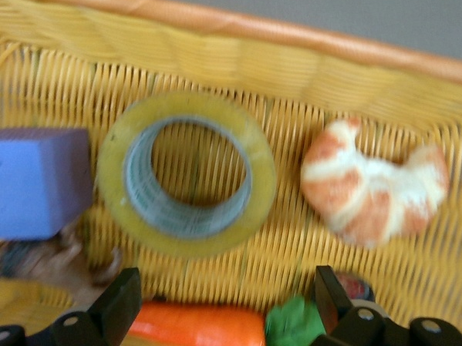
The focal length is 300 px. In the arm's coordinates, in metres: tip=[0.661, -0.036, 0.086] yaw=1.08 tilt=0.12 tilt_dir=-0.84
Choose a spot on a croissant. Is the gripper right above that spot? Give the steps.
Croissant: pixel (369, 199)
Going straight down, the gripper lands at: (233, 241)
Error right in the image ~ 0.087 m
Error up in the image ~ 0.027 m
Image right, in the arm's axes = (cos(yaw), sin(yaw)) = (cos(1.08), sin(1.08)) = (0.471, 0.882)
Image up, in the arm's axes = (-sin(yaw), cos(yaw)) = (-0.882, 0.471)
Move = error right * image right + error up * image up = 0.087 * (0.471, 0.882) + 0.027 * (-0.882, 0.471) = (0.017, 0.089) m
Goal = tip + move = (0.661, -0.036) + (0.017, 0.089) = (0.678, 0.053) m
Distance to move = sqrt(0.017**2 + 0.089**2) = 0.091 m
Lined up (within 0.02 m)? 0.091 >= 0.02, so no
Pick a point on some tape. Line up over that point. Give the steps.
Tape: pixel (177, 228)
Going straight down, the gripper lands at: (233, 241)
Error right in the image ~ -0.039 m
Error up in the image ~ 0.005 m
Image right, in the arm's axes = (cos(yaw), sin(yaw)) = (cos(1.08), sin(1.08)) = (0.471, 0.882)
Image up, in the arm's axes = (-sin(yaw), cos(yaw)) = (-0.882, 0.471)
Move = error right * image right + error up * image up = -0.039 * (0.471, 0.882) + 0.005 * (-0.882, 0.471) = (-0.023, -0.032) m
Goal = tip + move = (0.661, -0.036) + (-0.023, -0.032) = (0.638, -0.068) m
Distance to move = sqrt((-0.023)**2 + (-0.032)**2) = 0.039 m
Lined up to begin with (within 0.02 m)? 0.039 >= 0.02, so no
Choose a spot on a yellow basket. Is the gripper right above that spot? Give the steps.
Yellow basket: pixel (86, 51)
Going straight down, the gripper lands at: (233, 241)
Error right in the image ~ -0.099 m
Error up in the image ~ 0.124 m
Image right, in the arm's axes = (cos(yaw), sin(yaw)) = (cos(1.08), sin(1.08)) = (0.471, 0.882)
Image up, in the arm's axes = (-sin(yaw), cos(yaw)) = (-0.882, 0.471)
Move = error right * image right + error up * image up = -0.099 * (0.471, 0.882) + 0.124 * (-0.882, 0.471) = (-0.156, -0.029) m
Goal = tip + move = (0.661, -0.036) + (-0.156, -0.029) = (0.505, -0.065) m
Distance to move = sqrt((-0.156)**2 + (-0.029)**2) = 0.159 m
Lined up (within 0.02 m)? 0.159 >= 0.02, so no
